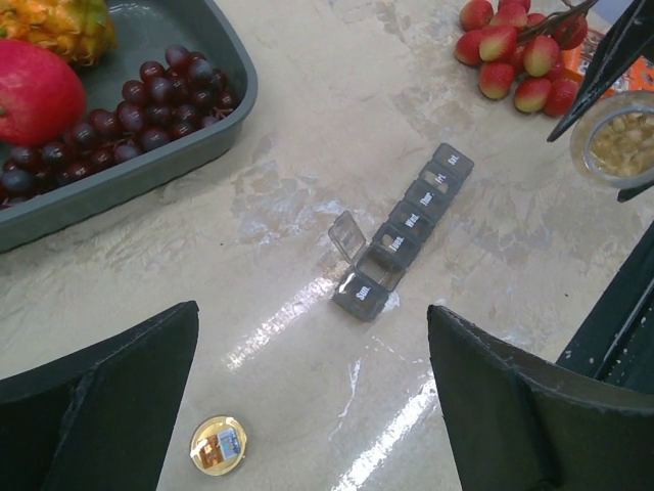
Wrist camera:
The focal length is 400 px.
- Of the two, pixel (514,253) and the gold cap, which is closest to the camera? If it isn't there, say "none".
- the gold cap
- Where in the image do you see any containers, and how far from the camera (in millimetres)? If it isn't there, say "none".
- (407,227), 350 millimeters
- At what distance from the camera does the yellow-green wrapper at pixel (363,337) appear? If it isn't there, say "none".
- none
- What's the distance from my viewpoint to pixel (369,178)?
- approx. 392 millimeters
